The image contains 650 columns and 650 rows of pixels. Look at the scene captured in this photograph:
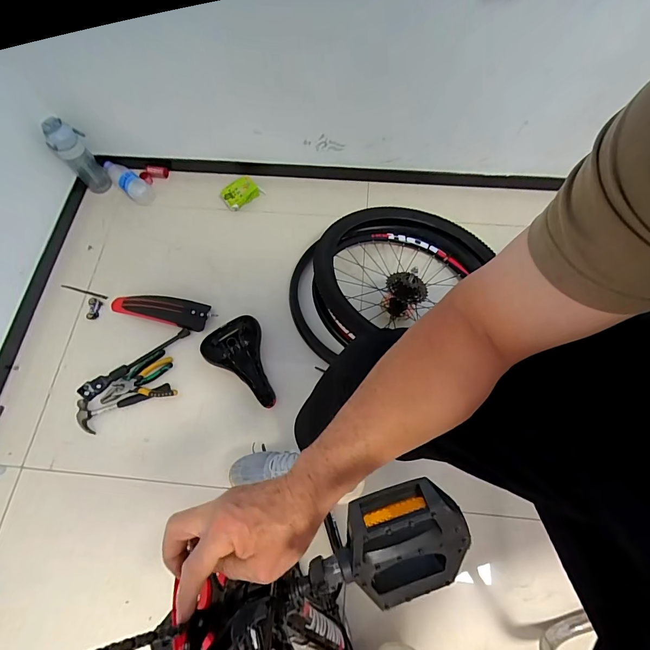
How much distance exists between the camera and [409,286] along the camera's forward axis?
88.5 cm

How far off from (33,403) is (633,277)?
1.169 meters

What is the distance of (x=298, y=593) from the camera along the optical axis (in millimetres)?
374

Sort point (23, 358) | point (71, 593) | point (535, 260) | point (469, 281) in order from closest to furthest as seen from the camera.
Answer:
point (535, 260) < point (469, 281) < point (71, 593) < point (23, 358)

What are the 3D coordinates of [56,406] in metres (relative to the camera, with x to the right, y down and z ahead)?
(-0.667, 0.203, 0.903)

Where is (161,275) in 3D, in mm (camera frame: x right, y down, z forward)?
(-487, -148, 1082)

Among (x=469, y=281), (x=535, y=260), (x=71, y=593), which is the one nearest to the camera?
(x=535, y=260)

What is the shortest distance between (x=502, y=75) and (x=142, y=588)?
1.359 meters

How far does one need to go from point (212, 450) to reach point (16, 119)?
0.883 metres

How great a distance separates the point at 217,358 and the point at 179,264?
36.4 cm

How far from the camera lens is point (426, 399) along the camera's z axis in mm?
322

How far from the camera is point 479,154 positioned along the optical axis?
104.4 centimetres

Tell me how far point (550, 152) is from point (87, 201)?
4.378ft

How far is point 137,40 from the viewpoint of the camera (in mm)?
632

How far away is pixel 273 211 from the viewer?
3.627 feet

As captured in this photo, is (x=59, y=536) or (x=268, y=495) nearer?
(x=268, y=495)

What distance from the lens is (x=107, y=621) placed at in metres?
0.744

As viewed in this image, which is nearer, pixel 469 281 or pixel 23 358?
pixel 469 281

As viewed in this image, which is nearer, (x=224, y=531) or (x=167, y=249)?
(x=224, y=531)

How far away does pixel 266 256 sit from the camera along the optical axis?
115.3cm

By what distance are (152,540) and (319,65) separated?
98.9 centimetres

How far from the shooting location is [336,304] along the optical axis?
2.743 ft

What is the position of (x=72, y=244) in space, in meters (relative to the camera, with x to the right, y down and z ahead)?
(-0.729, -0.233, 1.049)
